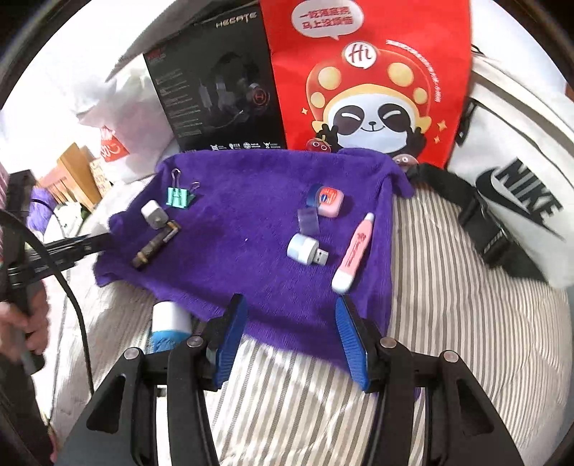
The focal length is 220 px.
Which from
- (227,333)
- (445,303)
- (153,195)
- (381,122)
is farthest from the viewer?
(153,195)

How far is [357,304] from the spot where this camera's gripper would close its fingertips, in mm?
67

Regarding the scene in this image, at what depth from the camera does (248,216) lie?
24.7cm

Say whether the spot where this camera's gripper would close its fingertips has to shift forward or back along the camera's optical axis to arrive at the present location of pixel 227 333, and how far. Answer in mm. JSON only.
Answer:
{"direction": "back", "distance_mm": 45}

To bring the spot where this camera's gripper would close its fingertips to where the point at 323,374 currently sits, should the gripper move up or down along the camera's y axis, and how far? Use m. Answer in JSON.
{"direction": "down", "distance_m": 0.064}

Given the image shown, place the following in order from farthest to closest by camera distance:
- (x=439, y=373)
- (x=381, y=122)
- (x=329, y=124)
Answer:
(x=329, y=124), (x=381, y=122), (x=439, y=373)

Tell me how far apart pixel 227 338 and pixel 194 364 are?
0.020m

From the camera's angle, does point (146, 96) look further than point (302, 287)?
Yes

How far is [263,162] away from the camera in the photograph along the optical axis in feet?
0.893

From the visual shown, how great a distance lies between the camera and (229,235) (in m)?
0.235

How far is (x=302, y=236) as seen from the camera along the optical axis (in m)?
0.194

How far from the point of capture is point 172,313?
160 millimetres

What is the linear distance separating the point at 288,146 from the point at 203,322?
0.249m

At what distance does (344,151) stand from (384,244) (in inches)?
5.47

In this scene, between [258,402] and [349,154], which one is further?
[349,154]

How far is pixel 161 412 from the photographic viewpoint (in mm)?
133

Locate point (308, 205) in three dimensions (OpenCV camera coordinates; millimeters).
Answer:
(17, -39, 223)

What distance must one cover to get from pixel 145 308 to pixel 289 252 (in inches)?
6.89

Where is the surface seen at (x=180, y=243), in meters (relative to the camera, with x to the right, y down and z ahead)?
(-0.132, 0.000, 0.239)

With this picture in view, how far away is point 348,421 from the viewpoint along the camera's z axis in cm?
12.2

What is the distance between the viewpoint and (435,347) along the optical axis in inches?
5.57

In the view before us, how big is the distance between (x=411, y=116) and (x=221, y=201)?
10.19 inches

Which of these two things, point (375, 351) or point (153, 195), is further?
point (153, 195)

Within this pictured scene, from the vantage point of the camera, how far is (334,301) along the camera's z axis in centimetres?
17.7

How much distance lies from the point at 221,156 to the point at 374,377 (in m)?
0.310

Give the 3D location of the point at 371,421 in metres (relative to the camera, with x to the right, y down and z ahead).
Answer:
(0.060, 0.134, 0.118)

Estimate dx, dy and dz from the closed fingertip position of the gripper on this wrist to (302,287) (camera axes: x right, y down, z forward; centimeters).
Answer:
(0.8, 0.2, 5.9)
